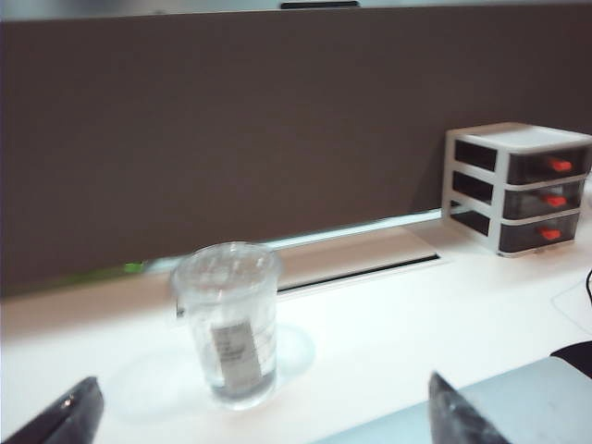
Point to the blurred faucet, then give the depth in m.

I can't find the blurred faucet in this picture.

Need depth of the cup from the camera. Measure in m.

0.331 m

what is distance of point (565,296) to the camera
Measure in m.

0.495 m

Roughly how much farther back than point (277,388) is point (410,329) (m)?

0.069 m

